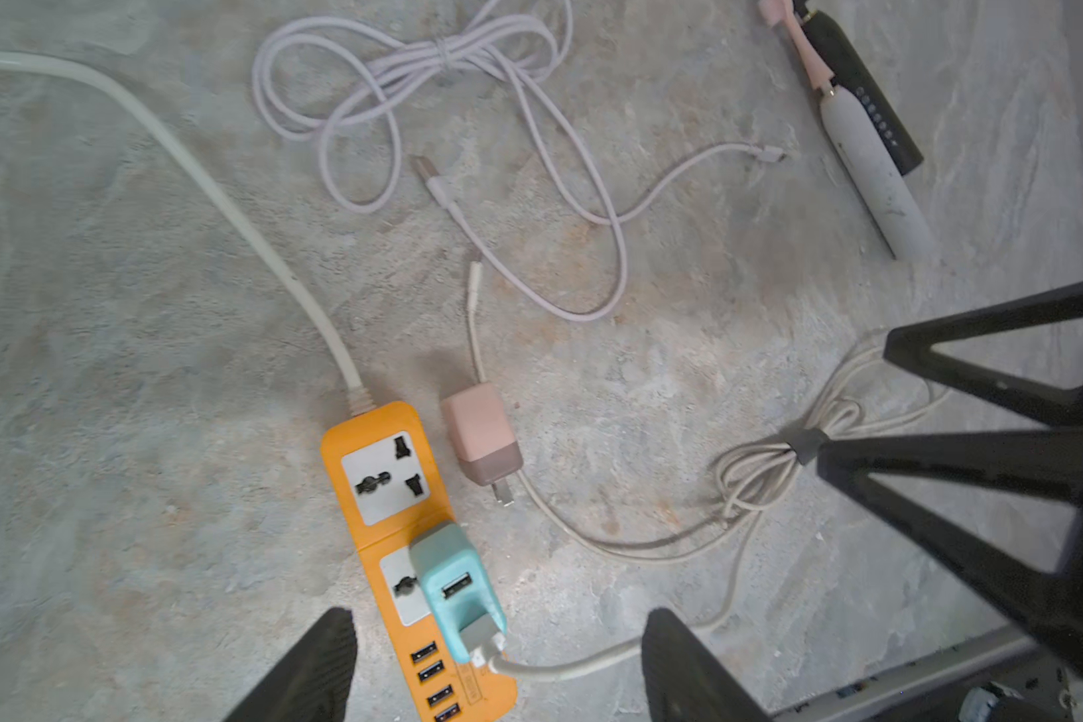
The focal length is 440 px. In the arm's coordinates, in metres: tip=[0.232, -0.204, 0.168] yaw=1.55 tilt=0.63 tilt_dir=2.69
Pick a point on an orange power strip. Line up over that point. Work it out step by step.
Orange power strip: at (380, 463)
Going straight down, the gripper lands at: (426, 509)
Offset right in the image ≈ -0.021 m
Offset up in the image ≈ 0.021 m
Image right, in the arm's axes = (cos(yaw), sin(yaw)) = (cos(1.55), sin(1.55)) = (0.021, 1.000)
Image up, in the arm's axes = (-sin(yaw), cos(yaw)) = (-1.000, 0.021)
Move = offset right × image right + offset up × image up = -0.021 × (0.021, 1.000) + 0.021 × (-1.000, 0.021) = (-0.021, -0.021) m
New position = tip + move = (0.232, -0.204) + (-0.021, -0.021) = (0.211, -0.225) m
Distance to move = √((-0.021)² + (-0.021)²) = 0.030 m
Lined up before moving (within 0.02 m)? 0.030 ≥ 0.02, so no
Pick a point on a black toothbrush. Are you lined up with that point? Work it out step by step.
Black toothbrush: at (822, 30)
Going straight down, the gripper lands at: (426, 509)
Offset right in the image ≈ 0.287 m
Offset up in the image ≈ 0.304 m
Image right, in the arm's axes = (cos(yaw), sin(yaw)) = (cos(1.55), sin(1.55)) = (0.021, 1.000)
Image up, in the arm's axes = (-sin(yaw), cos(yaw)) = (-1.000, 0.021)
Move = offset right × image right + offset up × image up = 0.287 × (0.021, 1.000) + 0.304 × (-1.000, 0.021) = (-0.298, 0.293) m
New position = tip + move = (0.232, -0.204) + (-0.298, 0.293) = (-0.066, 0.089) m
Distance to move = √((-0.298)² + 0.293²) = 0.418 m
Lined up (within 0.02 m)? 0.418 ≥ 0.02, so no
